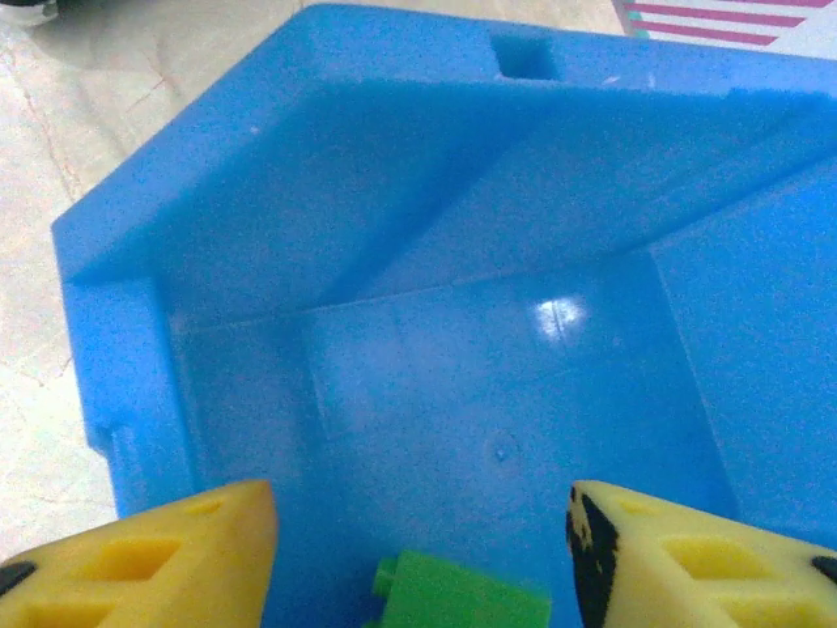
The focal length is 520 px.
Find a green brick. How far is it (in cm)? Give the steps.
Pixel: (458, 595)
Endpoints: (377, 589), (532, 589)
Size in pixels = 532 - 377 = 155 px
Actual size ≈ 4.3 cm
Depth = focal length * actual size / size in pixels = 520 * 4.3 / 155 = 14.4 cm
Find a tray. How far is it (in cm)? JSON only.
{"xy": [132, 262], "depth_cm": 8.9}
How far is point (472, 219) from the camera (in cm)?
12.1
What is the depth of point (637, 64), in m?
0.083
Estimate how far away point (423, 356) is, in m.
0.176
